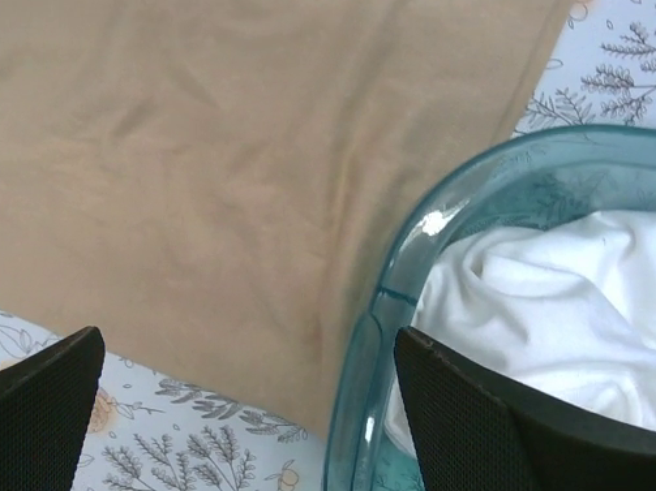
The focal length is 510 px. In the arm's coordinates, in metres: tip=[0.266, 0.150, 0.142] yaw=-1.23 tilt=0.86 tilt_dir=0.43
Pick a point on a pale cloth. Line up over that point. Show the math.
Pale cloth: at (560, 309)
Spot straight below the gripper: (276, 305)
Gap right in the image: about 0.116 m
Gap up in the image: about 0.004 m
Image right, in the arm's axes = (cos(yaw), sin(yaw)) = (cos(-1.23), sin(-1.23)) = (0.334, -0.942)
Image up, in the arm's axes = (-sin(yaw), cos(yaw)) = (0.942, 0.334)
Move = gap right * image right + gap up * image up = 0.116 * (0.334, -0.942) + 0.004 * (0.942, 0.334) = (0.043, -0.108) m
Target = tip + move = (0.266, 0.150) + (0.043, -0.108) = (0.309, 0.042) m
Distance to move = sqrt(0.043^2 + (-0.108)^2) = 0.116 m
Lined up to begin with (within 0.02 m)? 0.116 >= 0.02, so no
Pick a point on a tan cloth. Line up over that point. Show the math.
Tan cloth: at (175, 153)
Spot straight below the gripper: (276, 305)
Gap right in the image: about -0.055 m
Gap up in the image: about 0.084 m
Image right, in the arm's axes = (cos(yaw), sin(yaw)) = (cos(-1.23), sin(-1.23)) = (0.334, -0.942)
Image up, in the arm's axes = (-sin(yaw), cos(yaw)) = (0.942, 0.334)
Move = gap right * image right + gap up * image up = -0.055 * (0.334, -0.942) + 0.084 * (0.942, 0.334) = (0.061, 0.080) m
Target = tip + move = (0.266, 0.150) + (0.061, 0.080) = (0.327, 0.230) m
Distance to move = sqrt(0.061^2 + 0.080^2) = 0.101 m
Lined up to begin with (within 0.02 m)? 0.101 >= 0.02, so no
